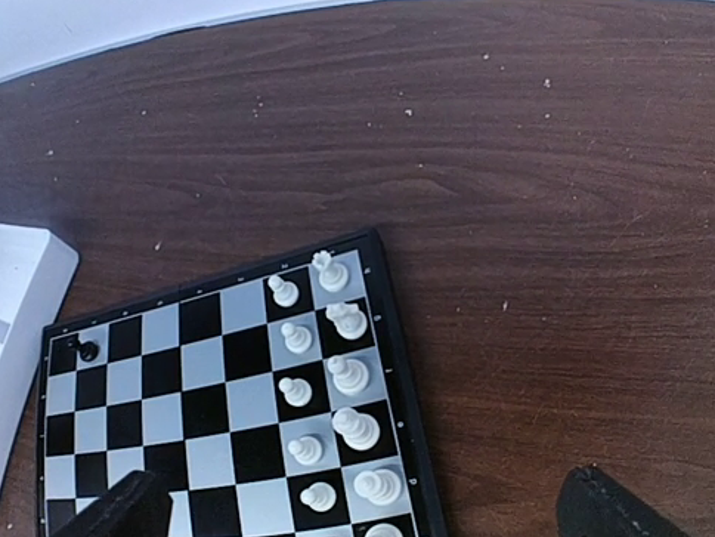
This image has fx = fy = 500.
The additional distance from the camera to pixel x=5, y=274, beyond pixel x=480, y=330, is 13.3 centimeters.
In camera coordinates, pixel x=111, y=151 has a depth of 45.6 centimeters.
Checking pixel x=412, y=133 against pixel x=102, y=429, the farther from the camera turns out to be pixel x=412, y=133.
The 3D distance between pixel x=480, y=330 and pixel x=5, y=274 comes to 44.5 centimeters.
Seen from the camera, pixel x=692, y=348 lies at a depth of 24.4 centimeters.
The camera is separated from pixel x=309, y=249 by 32.2 centimeters.
